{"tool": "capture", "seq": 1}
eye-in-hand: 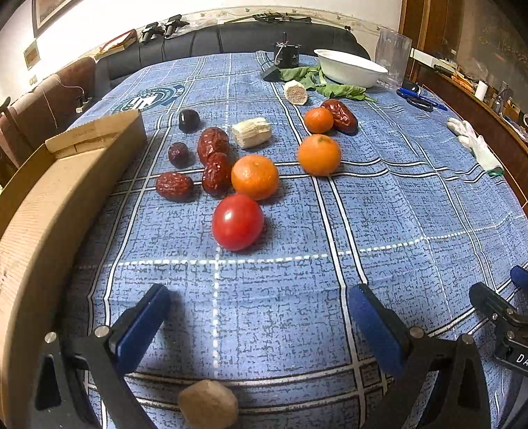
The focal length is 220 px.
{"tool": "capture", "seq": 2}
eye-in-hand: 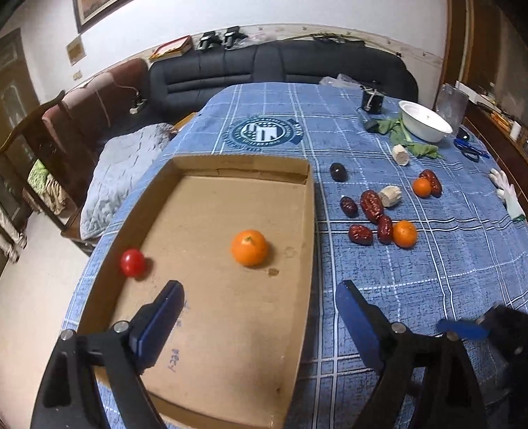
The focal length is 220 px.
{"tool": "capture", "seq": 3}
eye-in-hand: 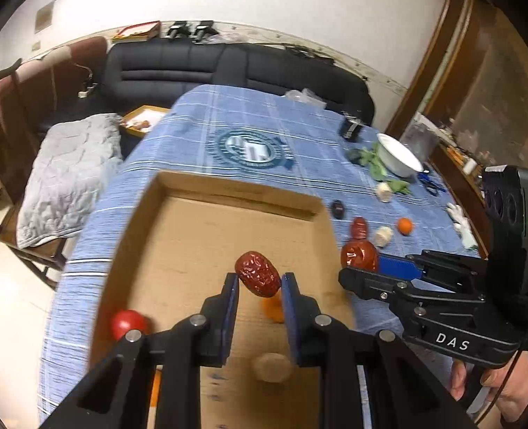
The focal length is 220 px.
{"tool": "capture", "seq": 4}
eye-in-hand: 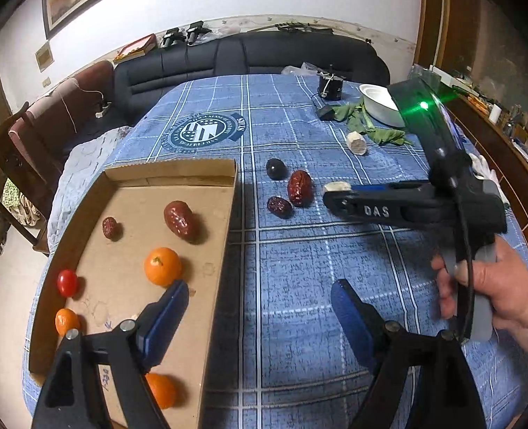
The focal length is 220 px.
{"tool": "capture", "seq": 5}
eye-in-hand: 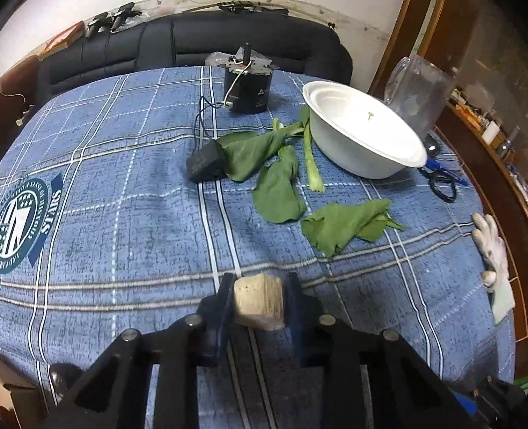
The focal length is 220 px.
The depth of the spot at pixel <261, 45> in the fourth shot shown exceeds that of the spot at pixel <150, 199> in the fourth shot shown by 70 centimetres.
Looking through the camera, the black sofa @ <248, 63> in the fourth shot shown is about 101 centimetres away.
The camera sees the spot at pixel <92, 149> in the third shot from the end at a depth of 49 centimetres.
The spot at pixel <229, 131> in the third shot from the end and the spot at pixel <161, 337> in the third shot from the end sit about 37 centimetres from each other.
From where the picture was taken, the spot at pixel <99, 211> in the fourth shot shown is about 23 centimetres away.
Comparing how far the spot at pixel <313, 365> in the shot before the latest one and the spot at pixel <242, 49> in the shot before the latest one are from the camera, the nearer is the spot at pixel <313, 365> in the shot before the latest one.
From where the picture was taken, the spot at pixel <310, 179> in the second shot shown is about 25 centimetres away.
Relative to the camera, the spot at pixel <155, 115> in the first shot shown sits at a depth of 25 centimetres.
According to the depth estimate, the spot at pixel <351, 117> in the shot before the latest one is 38 centimetres from the camera.
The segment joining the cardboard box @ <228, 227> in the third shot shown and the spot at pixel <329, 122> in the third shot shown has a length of 48 centimetres.
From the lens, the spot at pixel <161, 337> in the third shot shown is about 7 centimetres away.
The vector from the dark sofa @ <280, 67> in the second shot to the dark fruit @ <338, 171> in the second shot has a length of 112 centimetres.
